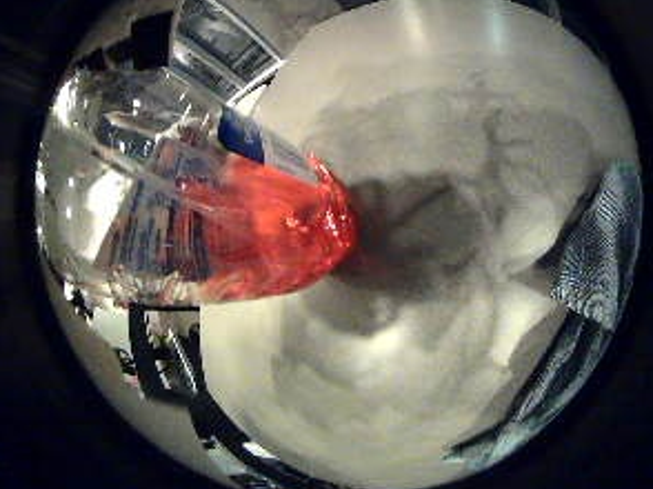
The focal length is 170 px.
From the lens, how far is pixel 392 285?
8.9cm

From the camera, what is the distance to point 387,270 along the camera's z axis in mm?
91

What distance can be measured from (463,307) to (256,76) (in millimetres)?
2923

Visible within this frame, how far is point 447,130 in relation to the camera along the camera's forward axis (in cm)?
7.0

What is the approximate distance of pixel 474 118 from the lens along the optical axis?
5.9 centimetres

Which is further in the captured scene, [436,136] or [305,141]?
[305,141]

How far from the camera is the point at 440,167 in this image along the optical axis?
75mm

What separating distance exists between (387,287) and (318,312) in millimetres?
51

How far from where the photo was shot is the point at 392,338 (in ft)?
0.284

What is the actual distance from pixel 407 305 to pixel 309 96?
22.0 centimetres

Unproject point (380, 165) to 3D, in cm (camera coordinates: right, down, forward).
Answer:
(3.5, -5.0, 9.5)

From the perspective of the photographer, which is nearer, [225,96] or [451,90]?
[451,90]

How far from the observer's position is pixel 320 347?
111 millimetres

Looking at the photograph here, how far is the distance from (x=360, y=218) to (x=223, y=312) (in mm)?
207

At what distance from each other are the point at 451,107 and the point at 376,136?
59 millimetres

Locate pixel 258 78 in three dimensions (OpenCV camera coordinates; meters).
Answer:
(-0.880, -1.882, 1.265)

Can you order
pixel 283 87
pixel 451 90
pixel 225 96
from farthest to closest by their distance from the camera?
pixel 225 96, pixel 283 87, pixel 451 90

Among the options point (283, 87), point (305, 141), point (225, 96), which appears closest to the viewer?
point (305, 141)

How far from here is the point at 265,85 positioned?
3.528ft

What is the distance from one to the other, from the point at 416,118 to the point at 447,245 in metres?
0.085

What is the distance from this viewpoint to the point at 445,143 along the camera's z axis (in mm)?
72

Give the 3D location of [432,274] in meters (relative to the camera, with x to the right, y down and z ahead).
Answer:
(0.053, 0.018, 0.078)

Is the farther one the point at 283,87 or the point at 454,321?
the point at 283,87
